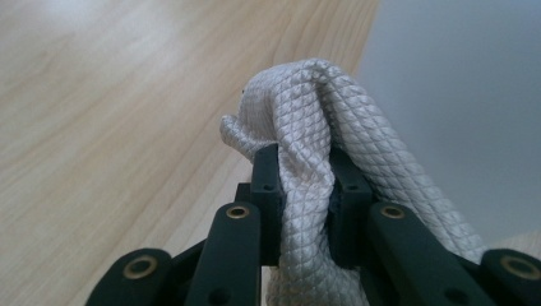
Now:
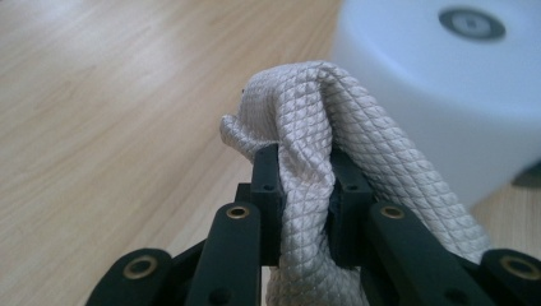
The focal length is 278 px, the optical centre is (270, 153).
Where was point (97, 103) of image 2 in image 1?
[78, 77]
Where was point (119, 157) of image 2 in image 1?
[104, 139]
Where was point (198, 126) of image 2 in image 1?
[196, 101]
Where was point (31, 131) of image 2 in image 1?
[1, 111]
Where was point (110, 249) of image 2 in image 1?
[96, 250]
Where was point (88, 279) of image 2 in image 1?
[70, 287]
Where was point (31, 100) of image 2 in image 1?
[0, 74]
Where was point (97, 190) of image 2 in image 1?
[79, 179]
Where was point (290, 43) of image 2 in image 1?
[302, 0]
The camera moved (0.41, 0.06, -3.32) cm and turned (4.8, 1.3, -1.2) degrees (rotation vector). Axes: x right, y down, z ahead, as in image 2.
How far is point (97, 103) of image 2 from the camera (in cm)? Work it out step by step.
In image 1: (78, 77)
Lens distortion: small
Without the rotation = (78, 77) rotated by (-4.8, -1.3, 1.2) degrees = (74, 97)
Parallax in x = 74 - 97 = -23 px
Pixels from centre = 74 - 270 = -196 px
Depth = (focal length * move right - pixels from centre * move ahead) / parallax = (278 * 0.41 - (-196) * (-3.32)) / (-23) = (113.98 - 650.72) / (-23) = -536.74 / (-23) = 23.3 cm
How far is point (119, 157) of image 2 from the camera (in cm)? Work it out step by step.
In image 1: (104, 139)
Lens distortion: small
Without the rotation = (104, 139) rotated by (-4.8, -1.3, 1.2) degrees = (96, 159)
Parallax in x = 96 - 119 = -23 px
Pixels from centre = 96 - 270 = -174 px
Depth = (focal length * move right - pixels from centre * move ahead) / parallax = (278 * 0.41 - (-174) * (-3.32)) / (-23) = (113.98 - 577.68) / (-23) = -463.7 / (-23) = 20.2 cm
